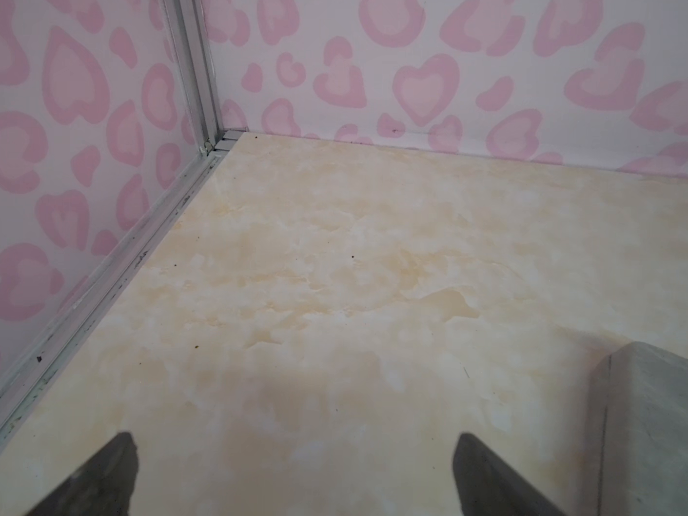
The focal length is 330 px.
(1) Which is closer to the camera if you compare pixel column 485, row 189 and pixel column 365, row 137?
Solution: pixel column 485, row 189
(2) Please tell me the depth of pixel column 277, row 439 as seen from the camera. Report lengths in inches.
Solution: around 7.6 inches
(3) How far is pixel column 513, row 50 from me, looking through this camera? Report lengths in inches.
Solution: around 15.1 inches
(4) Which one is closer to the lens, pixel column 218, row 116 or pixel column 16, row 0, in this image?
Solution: pixel column 16, row 0
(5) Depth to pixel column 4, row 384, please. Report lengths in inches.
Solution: around 9.2 inches
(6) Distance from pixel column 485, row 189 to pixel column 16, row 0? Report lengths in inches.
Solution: around 17.4 inches
